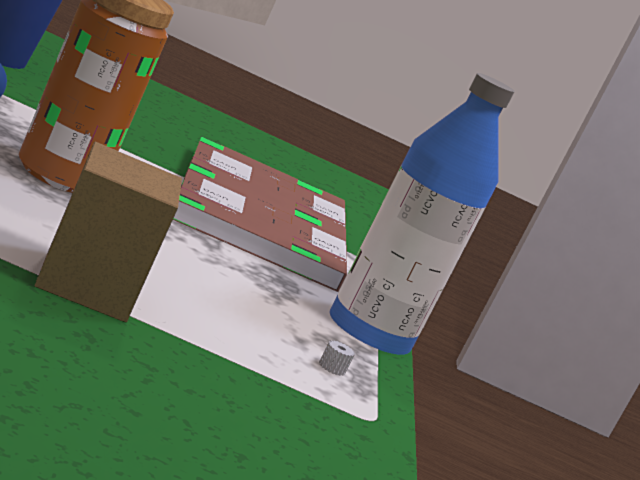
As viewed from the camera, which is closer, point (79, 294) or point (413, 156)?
point (79, 294)

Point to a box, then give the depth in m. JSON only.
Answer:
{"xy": [110, 232], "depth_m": 0.838}

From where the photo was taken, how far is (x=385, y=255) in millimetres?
1001

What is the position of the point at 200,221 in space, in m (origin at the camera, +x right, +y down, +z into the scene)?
(-0.093, -0.014, 1.081)

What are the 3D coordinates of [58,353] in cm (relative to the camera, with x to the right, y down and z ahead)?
(-14.8, 6.4, 78.0)

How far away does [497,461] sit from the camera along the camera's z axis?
295.7 cm

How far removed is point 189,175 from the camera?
1.147 meters

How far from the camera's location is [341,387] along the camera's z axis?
919 millimetres

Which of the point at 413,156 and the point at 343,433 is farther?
the point at 413,156

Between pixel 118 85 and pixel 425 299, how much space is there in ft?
0.893

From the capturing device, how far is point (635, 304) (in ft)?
10.846

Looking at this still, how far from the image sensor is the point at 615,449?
132.30 inches

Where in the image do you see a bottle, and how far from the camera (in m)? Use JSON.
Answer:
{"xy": [424, 223], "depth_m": 0.988}

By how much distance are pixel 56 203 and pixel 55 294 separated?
16.2cm

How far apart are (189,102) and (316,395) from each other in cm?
62.9

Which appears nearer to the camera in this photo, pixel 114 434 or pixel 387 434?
pixel 114 434

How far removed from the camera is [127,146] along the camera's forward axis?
120.7 centimetres

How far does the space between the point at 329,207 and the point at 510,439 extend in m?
1.967

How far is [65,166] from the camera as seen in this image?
1016 millimetres
